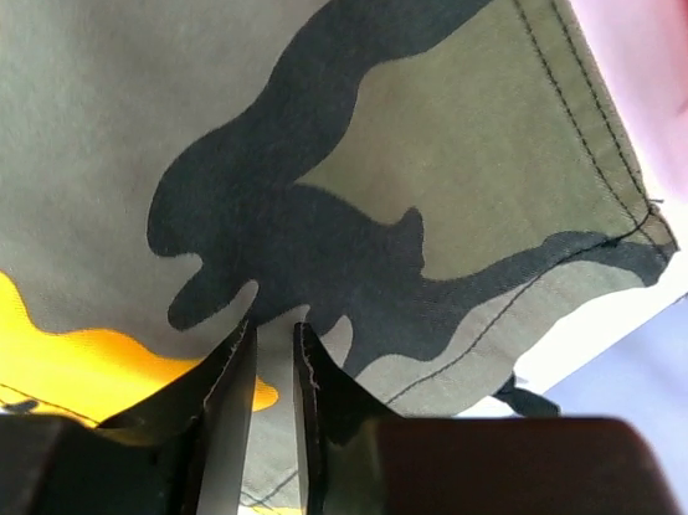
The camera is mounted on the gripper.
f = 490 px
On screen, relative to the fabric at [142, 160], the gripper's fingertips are lower.
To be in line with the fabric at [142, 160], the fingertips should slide 3.2cm left.
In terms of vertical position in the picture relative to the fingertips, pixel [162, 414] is further down.
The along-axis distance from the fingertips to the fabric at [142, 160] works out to 1.9cm.
